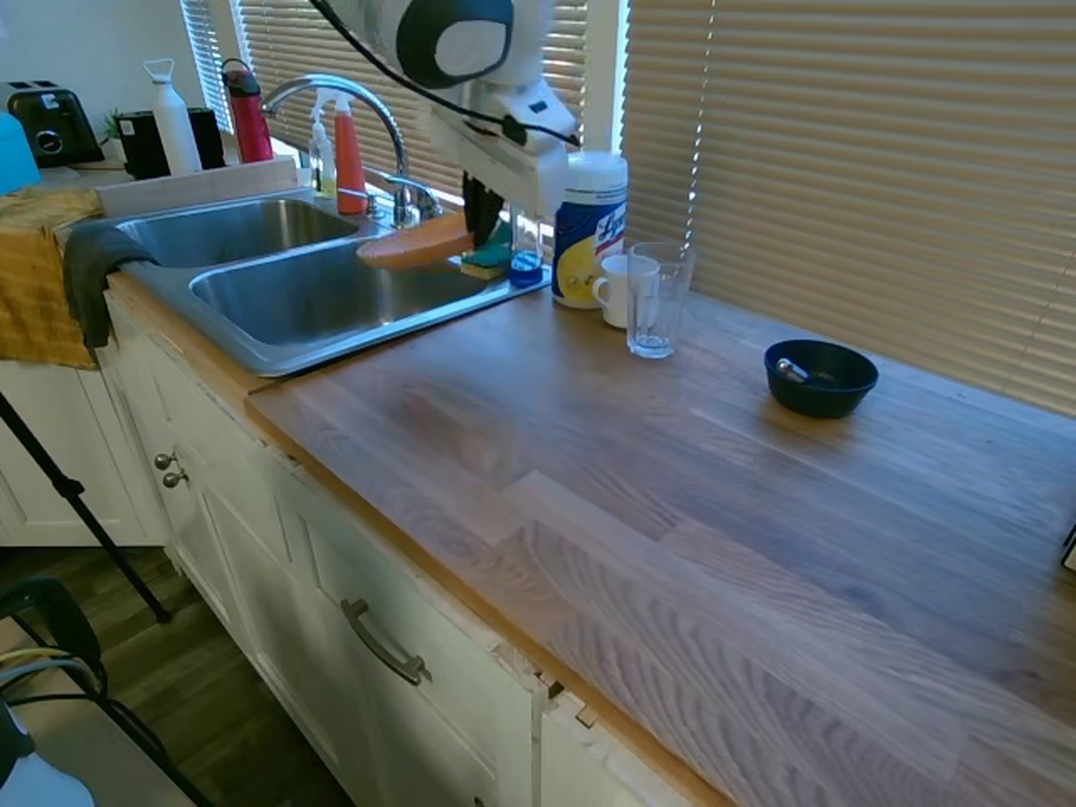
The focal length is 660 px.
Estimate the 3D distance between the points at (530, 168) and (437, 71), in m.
0.145
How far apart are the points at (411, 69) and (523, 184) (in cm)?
16.9
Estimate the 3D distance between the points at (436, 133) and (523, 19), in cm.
19.2
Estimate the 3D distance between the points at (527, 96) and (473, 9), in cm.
12.1
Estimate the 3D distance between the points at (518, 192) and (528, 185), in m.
0.018
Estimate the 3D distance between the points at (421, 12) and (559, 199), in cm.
22.4
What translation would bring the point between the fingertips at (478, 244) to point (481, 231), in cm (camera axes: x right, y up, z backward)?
0.7, 0.8, 3.4
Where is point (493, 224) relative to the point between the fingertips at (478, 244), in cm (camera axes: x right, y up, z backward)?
2.0, 1.7, 2.9
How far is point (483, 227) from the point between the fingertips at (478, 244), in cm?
4.1
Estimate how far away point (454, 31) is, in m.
0.520
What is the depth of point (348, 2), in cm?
55.0
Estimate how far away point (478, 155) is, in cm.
69.9
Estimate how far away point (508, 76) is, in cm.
60.5
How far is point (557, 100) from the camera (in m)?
0.645
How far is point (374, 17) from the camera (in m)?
0.529
